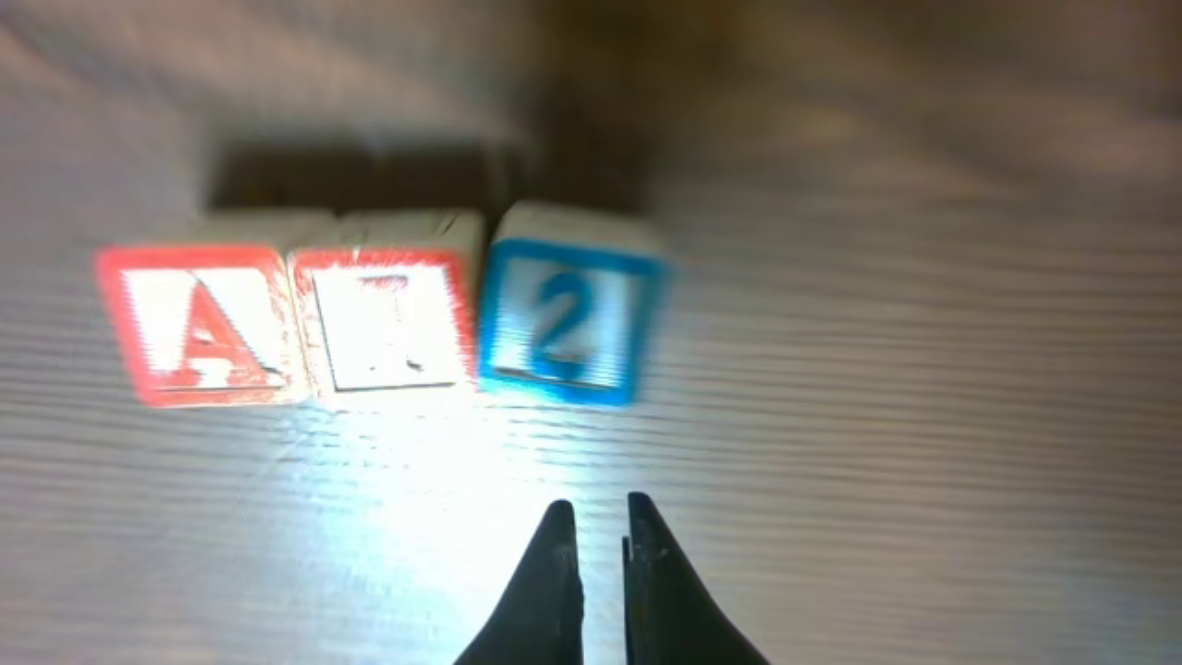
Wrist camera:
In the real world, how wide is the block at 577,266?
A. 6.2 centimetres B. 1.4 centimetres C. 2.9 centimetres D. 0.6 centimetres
C
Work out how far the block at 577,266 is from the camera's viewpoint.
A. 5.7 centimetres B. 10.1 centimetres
B
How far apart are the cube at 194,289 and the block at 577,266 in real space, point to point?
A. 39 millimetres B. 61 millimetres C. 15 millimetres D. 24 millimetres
B
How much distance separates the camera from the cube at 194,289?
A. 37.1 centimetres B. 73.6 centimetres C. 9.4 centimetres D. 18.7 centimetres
C
